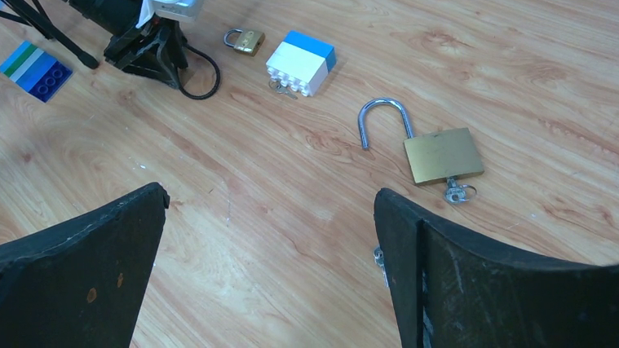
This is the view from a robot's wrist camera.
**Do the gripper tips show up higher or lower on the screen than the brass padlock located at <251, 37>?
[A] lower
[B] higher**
A

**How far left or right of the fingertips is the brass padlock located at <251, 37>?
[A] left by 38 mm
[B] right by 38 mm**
A

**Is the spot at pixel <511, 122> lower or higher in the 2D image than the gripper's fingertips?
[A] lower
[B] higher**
B

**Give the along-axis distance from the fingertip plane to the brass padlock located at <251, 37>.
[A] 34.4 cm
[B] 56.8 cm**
A

